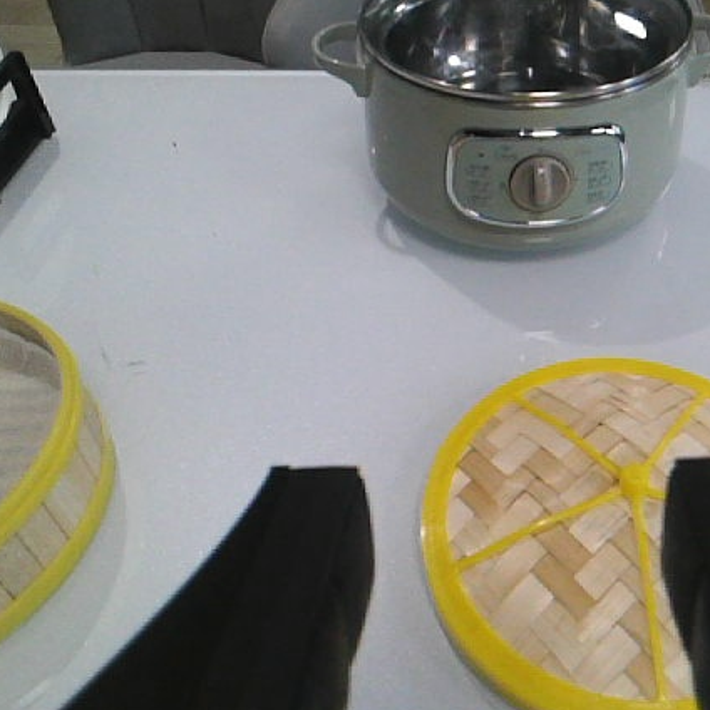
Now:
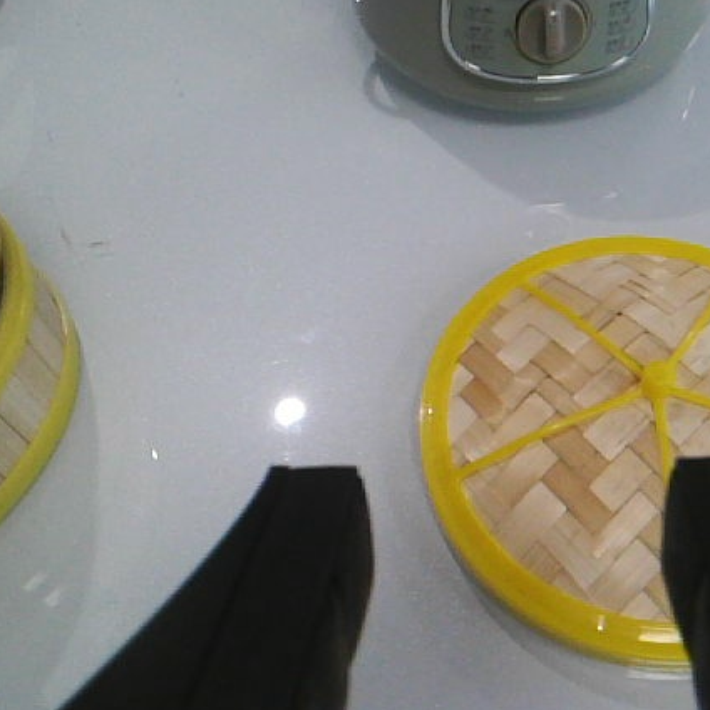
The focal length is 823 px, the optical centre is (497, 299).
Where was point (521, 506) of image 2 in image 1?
[513, 596]
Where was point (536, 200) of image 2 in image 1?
[527, 327]
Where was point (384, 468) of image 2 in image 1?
[388, 564]
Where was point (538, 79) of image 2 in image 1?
[529, 224]
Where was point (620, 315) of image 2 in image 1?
[601, 425]
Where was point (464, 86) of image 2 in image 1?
[465, 229]
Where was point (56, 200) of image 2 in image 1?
[99, 325]
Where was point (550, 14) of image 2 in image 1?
[538, 171]
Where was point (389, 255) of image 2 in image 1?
[395, 374]
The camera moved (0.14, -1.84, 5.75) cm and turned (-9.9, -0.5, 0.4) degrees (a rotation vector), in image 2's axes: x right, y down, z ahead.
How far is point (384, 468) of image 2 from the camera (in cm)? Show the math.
Match in image 1: (388, 564)
Lens distortion: small
Corrected for the turn = (388, 564) rotated by (9.9, 0.5, -0.4) degrees = (401, 414)
Shift in y = 414 - 468 = -54 px
Pixels from centre = 414 - 299 = 115 px
Depth = (focal length * move down - pixels from centre * move ahead) / shift = (823 * (-1.84) - 115 * 5.75) / (-54) = (-1514.32 - 661.25) / (-54) = -2175.57 / (-54) = 40.3 cm
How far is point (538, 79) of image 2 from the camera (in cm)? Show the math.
Match in image 1: (529, 224)
Lens distortion: small
Corrected for the turn = (529, 224) rotated by (9.9, 0.5, -0.4) degrees = (536, 77)
Shift in x = 536 - 538 = -2 px, too small to triangulate
Estimated depth ≈ 48.9 cm
